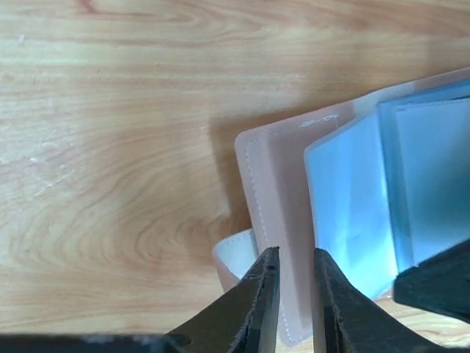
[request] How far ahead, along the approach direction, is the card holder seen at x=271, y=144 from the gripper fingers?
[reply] About 59 millimeters.
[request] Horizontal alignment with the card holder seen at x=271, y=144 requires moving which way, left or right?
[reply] Left.
